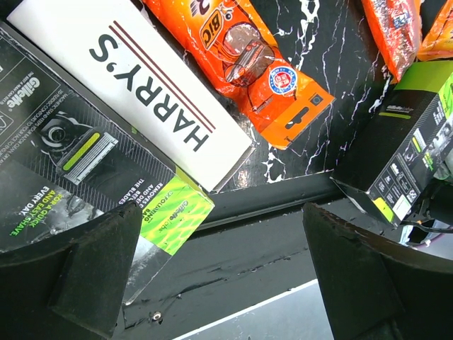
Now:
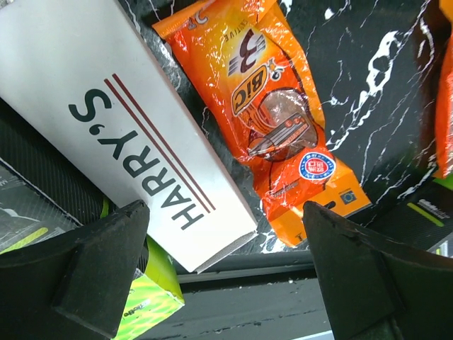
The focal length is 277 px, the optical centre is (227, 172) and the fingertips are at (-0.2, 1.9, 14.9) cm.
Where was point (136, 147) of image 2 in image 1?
[142, 78]
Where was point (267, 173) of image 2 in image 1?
[246, 97]
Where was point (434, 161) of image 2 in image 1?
[387, 71]
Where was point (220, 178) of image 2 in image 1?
[211, 99]
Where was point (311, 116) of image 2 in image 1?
[264, 41]
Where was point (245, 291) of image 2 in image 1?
[266, 225]
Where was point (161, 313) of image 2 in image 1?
[199, 214]
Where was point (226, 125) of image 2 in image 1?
[202, 60]
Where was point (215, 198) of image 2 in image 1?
[212, 118]
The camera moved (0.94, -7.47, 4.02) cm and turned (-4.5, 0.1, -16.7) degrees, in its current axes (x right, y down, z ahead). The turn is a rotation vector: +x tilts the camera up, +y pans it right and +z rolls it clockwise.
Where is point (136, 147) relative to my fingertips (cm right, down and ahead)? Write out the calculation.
In image 1: (142, 78)
Lens distortion: small
Without the rotation = (142, 78) rotated by (4.5, -0.1, 16.7) degrees = (173, 32)
Disparity in y = 32 - 147 = -115 px
Pixels from centre = 32 - 172 = -140 px
Depth = (focal length * move down - pixels from centre * move ahead) / disparity = (277 * (-7.47) - (-140) * 4.02) / (-115) = (-2069.19 - (-562.8)) / (-115) = -1506.39 / (-115) = 13.1 cm
Right of the camera = (x - centre x) * depth / focal length = (136 - 227) * 13.1 / 277 = -4.3 cm
Down from the camera = (y - centre y) * depth / focal length = (147 - 172) * 13.1 / 277 = -1.2 cm
From the fingertips = (right, down, depth) - fingertips = (-4.3, -1.2, 13.1) - (-0.2, 1.9, 14.9) = (-4.1, -3.1, -1.8) cm
Between the fingers? no
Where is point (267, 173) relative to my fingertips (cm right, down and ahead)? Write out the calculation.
In image 1: (246, 97)
Lens distortion: small
Without the rotation = (246, 97) rotated by (4.5, -0.1, 16.7) degrees = (270, 82)
Disparity in y = 82 - 173 = -91 px
Pixels from centre = 82 - 172 = -90 px
Depth = (focal length * move down - pixels from centre * move ahead) / disparity = (277 * (-7.47) - (-90) * 4.02) / (-91) = (-2069.19 - (-361.8)) / (-91) = -1707.39 / (-91) = 18.8 cm
Right of the camera = (x - centre x) * depth / focal length = (267 - 227) * 18.8 / 277 = 2.7 cm
Down from the camera = (y - centre y) * depth / focal length = (173 - 172) * 18.8 / 277 = 0.1 cm
From the fingertips = (right, down, depth) - fingertips = (2.7, 0.1, 18.8) - (-0.2, 1.9, 14.9) = (2.9, -1.8, 3.9) cm
Between the fingers? no
